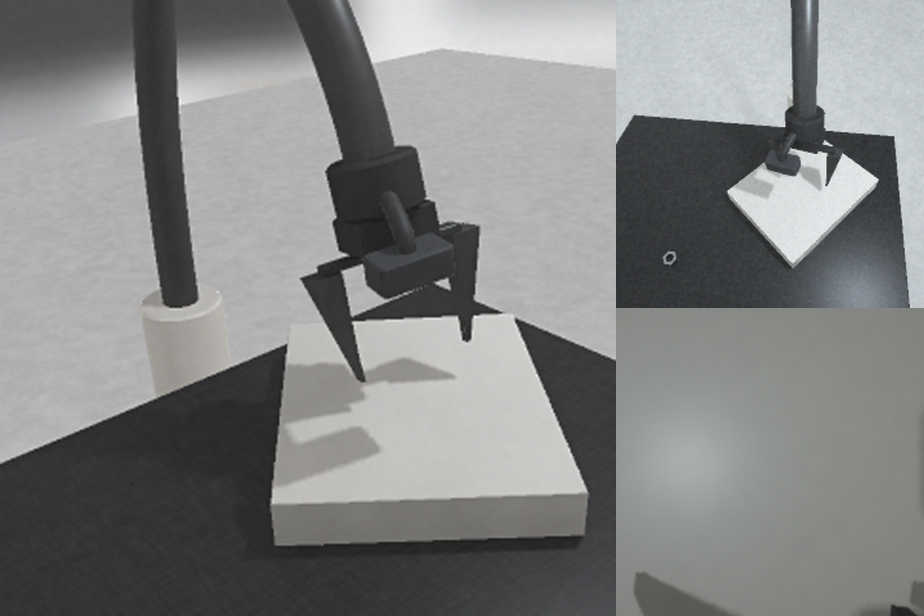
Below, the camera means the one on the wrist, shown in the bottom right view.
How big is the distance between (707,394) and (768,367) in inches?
0.91

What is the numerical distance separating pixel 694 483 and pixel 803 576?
0.162 feet

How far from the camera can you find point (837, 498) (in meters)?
0.115

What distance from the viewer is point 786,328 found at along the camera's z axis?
4.63 inches

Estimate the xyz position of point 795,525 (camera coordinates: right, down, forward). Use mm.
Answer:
(9, 22, 117)

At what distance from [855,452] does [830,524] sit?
2.6cm

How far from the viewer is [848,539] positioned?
11.5cm

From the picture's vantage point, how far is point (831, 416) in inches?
4.56

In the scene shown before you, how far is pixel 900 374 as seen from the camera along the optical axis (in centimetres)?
11.3

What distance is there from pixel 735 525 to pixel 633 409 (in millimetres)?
55

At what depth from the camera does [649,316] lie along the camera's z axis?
0.407 ft

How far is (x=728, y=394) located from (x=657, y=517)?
1.97 inches

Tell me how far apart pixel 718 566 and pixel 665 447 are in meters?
0.046

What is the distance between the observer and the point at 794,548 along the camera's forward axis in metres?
0.117

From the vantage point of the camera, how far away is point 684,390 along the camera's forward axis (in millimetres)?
122

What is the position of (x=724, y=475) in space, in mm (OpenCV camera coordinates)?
(-16, 5, 121)

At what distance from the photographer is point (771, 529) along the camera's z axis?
11.8 centimetres

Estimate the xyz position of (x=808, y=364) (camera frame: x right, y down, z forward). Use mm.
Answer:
(13, -33, 117)
